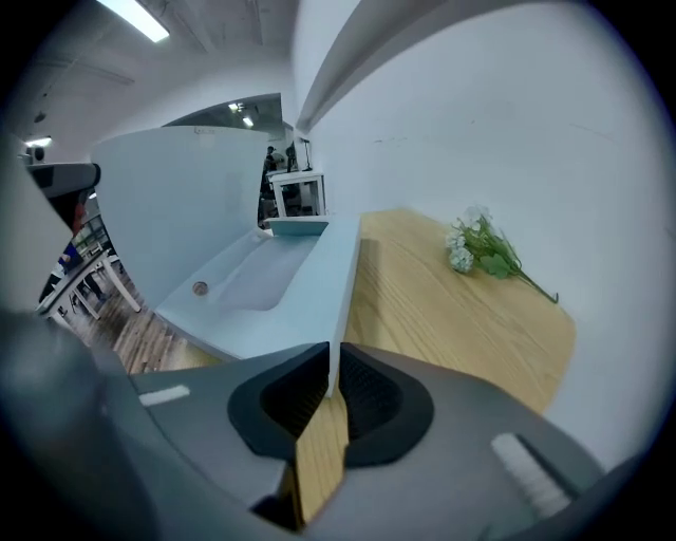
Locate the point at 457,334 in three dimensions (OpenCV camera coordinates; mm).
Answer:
(151, 82, 162)

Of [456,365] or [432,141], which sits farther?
[432,141]

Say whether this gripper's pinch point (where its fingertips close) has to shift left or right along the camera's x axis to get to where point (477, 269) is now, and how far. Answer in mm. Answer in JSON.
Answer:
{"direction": "right", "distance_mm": 277}

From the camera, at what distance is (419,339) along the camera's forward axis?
0.17 meters

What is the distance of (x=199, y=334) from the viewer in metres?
0.12

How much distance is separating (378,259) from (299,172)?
2186 millimetres

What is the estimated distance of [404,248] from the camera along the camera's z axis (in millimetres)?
329

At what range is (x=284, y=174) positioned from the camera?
1939 mm

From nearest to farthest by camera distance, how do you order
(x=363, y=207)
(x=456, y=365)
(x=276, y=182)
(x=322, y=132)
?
(x=456, y=365) < (x=363, y=207) < (x=322, y=132) < (x=276, y=182)

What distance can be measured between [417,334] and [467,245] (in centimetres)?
20.3

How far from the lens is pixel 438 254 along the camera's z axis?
0.981 ft

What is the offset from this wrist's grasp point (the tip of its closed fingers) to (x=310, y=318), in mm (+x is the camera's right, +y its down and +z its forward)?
(-18, -5, 44)

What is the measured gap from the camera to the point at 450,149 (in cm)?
31.2

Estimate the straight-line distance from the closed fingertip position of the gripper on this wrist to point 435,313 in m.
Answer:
0.17

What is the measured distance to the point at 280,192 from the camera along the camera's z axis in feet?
5.43

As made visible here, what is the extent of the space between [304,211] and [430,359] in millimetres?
2932

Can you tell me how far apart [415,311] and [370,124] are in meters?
0.84

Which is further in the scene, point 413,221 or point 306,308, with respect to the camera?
point 413,221

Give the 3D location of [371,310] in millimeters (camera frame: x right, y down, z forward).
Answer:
(49, 57, 215)

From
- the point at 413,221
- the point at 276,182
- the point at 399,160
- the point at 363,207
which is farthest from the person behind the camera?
the point at 276,182

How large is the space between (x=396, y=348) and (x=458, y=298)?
0.429 feet

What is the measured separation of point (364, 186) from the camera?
2.729ft

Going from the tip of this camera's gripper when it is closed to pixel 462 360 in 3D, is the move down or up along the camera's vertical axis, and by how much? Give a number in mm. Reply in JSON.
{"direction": "down", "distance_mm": 50}

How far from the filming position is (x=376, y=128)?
56.5 centimetres

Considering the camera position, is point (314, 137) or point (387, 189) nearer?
point (387, 189)

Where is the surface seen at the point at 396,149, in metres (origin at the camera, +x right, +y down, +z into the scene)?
(0.233, -0.456, 0.508)

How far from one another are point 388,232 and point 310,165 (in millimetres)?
2300
